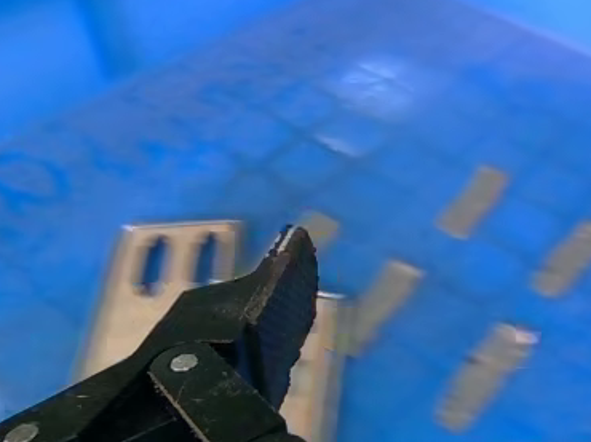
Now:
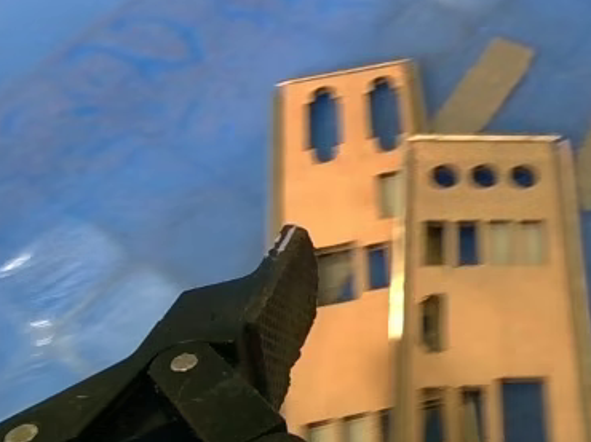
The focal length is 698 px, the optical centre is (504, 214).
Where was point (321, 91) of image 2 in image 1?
[160, 238]
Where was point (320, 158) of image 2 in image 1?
[146, 293]
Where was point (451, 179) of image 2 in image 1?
hidden
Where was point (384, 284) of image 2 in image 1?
hidden
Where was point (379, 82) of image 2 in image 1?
[209, 236]
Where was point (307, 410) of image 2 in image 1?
out of view
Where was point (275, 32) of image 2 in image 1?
[133, 183]
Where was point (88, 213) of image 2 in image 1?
out of view
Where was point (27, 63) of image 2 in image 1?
out of view
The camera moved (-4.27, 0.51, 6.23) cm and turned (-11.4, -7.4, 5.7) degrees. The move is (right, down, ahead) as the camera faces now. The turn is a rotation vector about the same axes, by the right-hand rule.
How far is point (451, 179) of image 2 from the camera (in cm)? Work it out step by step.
Match in image 1: hidden, so can't triangulate
Depth ~ 19.8 cm
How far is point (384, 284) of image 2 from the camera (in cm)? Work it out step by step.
Match in image 1: hidden, so can't triangulate
Depth ~ 18.3 cm
